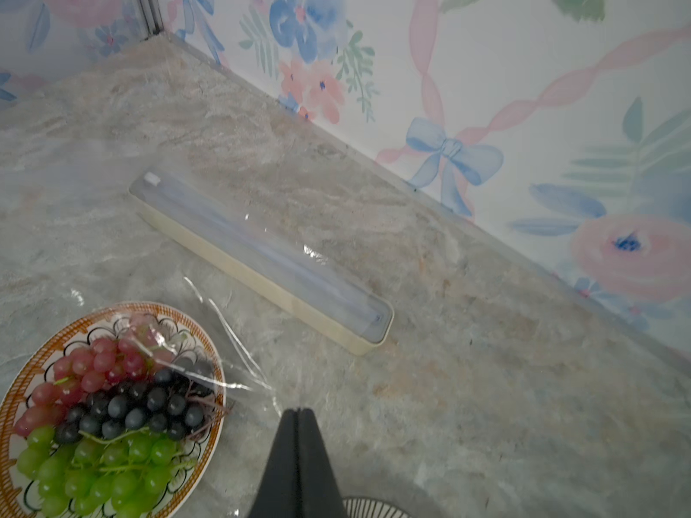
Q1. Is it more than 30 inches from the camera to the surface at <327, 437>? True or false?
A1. false

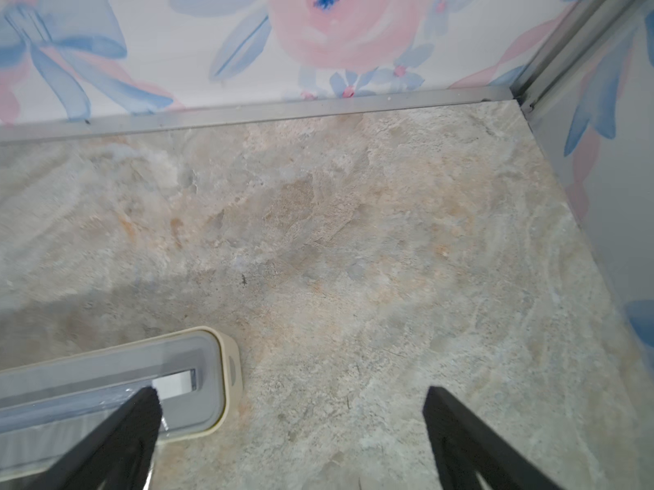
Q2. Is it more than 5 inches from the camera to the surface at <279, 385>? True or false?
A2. true

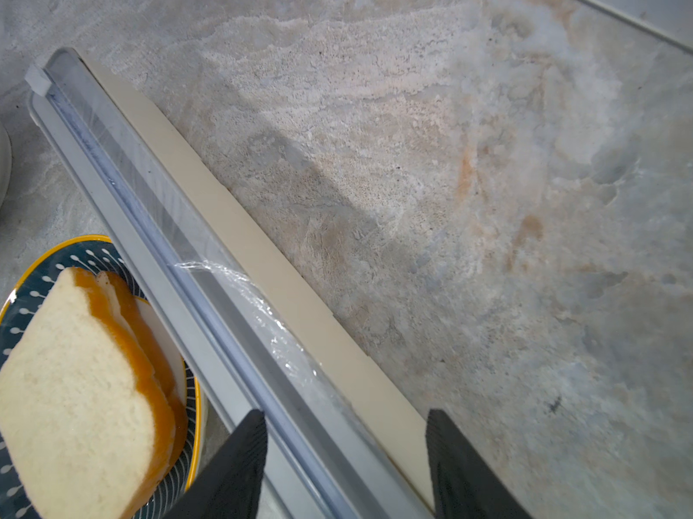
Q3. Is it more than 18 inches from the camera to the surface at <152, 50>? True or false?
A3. false

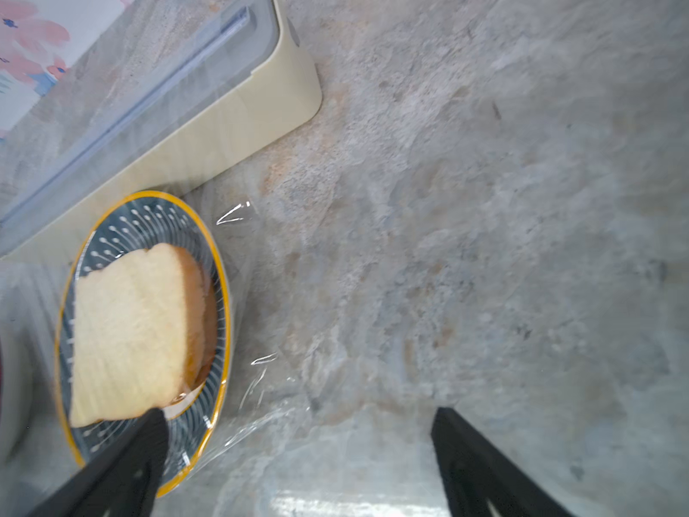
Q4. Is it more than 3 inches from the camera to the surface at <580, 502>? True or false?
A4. true

